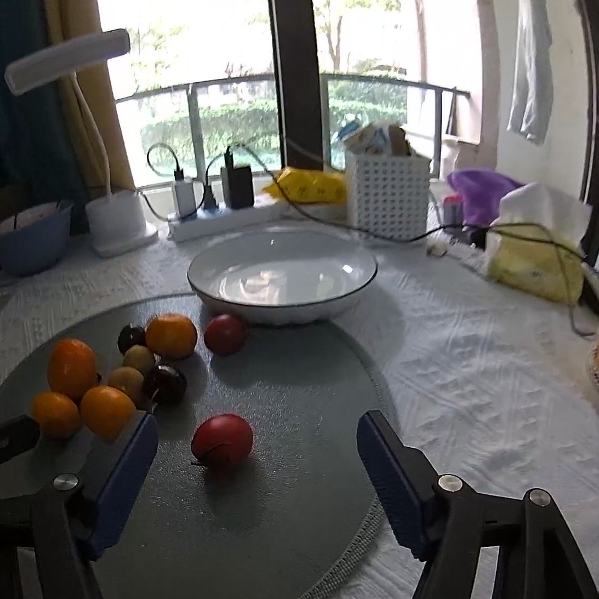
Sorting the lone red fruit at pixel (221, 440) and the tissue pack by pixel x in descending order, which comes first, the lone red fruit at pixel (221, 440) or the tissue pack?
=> the tissue pack
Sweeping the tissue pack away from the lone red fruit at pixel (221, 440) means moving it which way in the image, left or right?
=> right
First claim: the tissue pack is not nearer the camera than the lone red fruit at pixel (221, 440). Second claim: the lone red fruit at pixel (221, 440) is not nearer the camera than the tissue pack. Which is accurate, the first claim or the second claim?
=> the first claim
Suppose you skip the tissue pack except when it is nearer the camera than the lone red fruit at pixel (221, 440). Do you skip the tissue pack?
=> yes
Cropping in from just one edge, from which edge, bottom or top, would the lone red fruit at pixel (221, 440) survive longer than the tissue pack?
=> top
